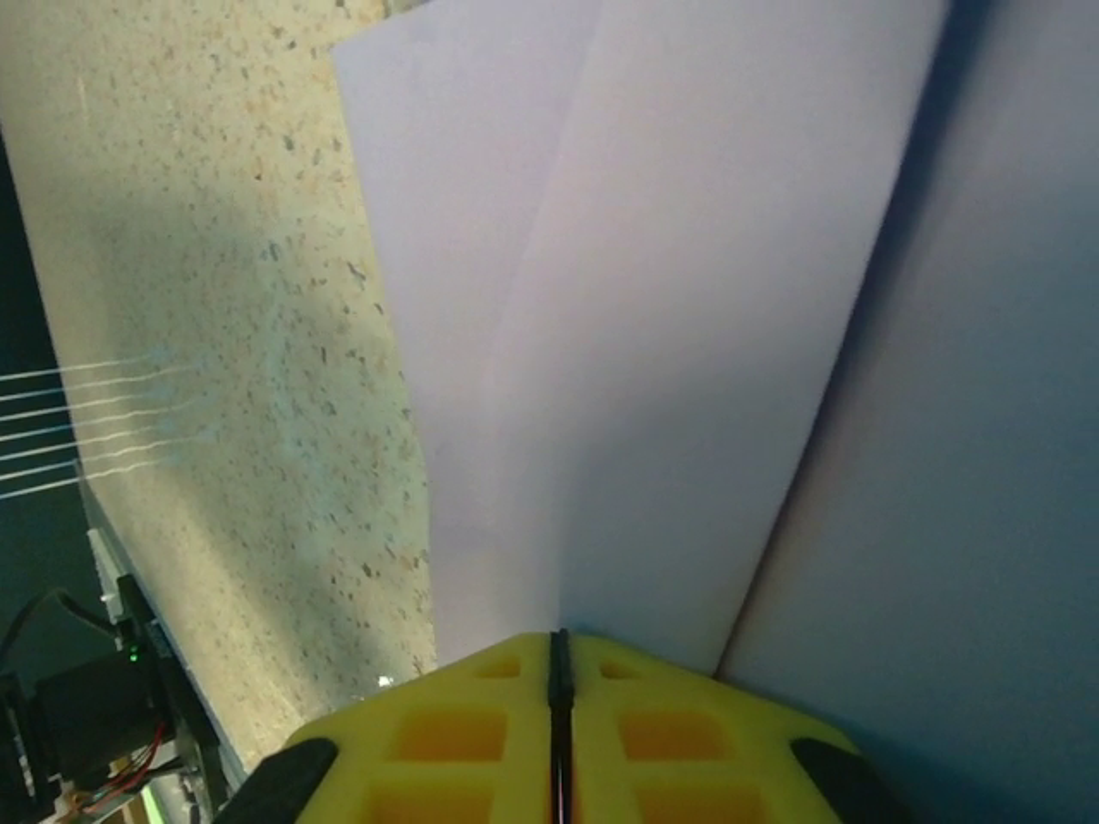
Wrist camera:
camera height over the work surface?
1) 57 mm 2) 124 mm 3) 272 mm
1)
